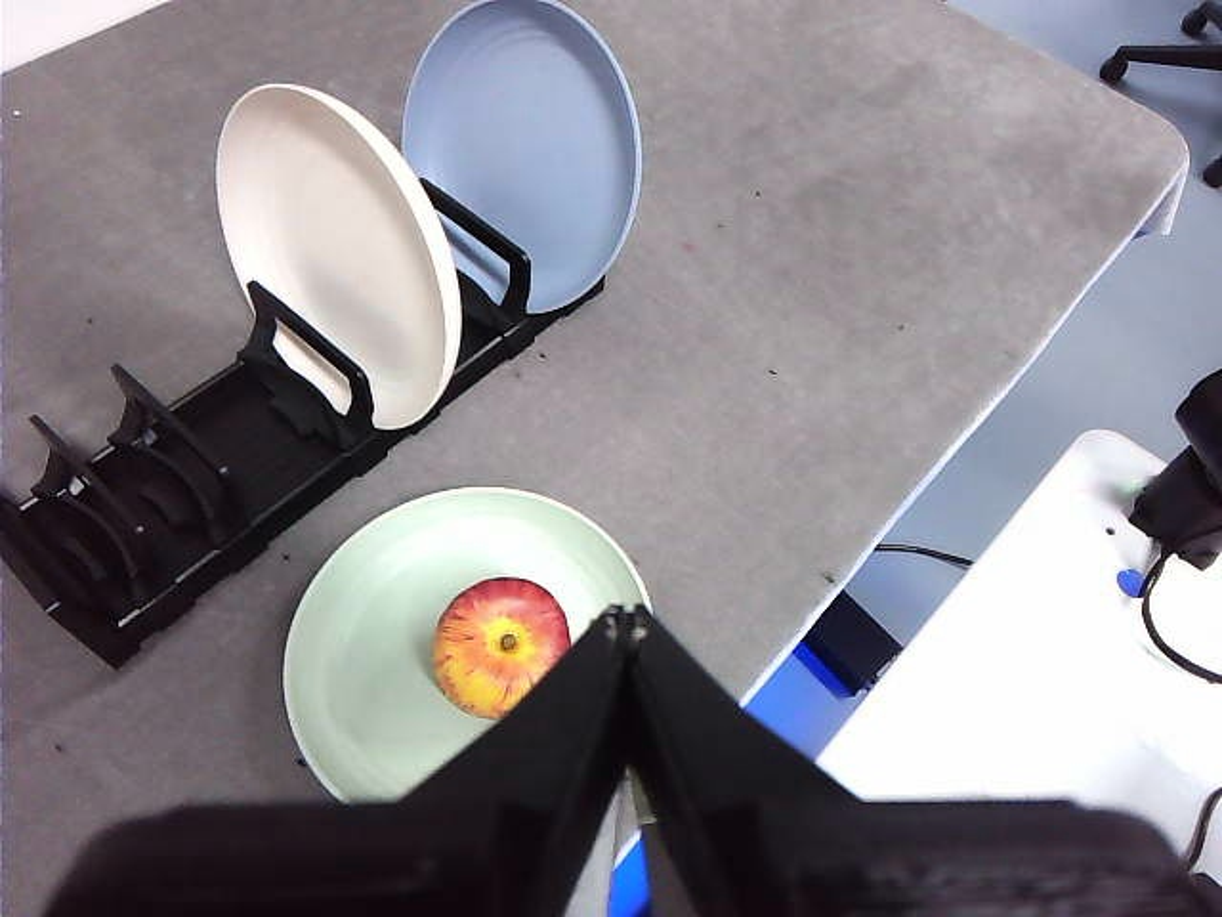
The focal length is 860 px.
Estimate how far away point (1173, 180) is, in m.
0.771
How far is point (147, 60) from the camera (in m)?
0.748
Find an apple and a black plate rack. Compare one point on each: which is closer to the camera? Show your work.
Apple: pixel (503, 631), depth ≈ 44.4 cm
Black plate rack: pixel (167, 539), depth ≈ 50.9 cm
Compare the depths: 44.4 < 50.9
Closer: apple
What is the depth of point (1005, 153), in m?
0.771
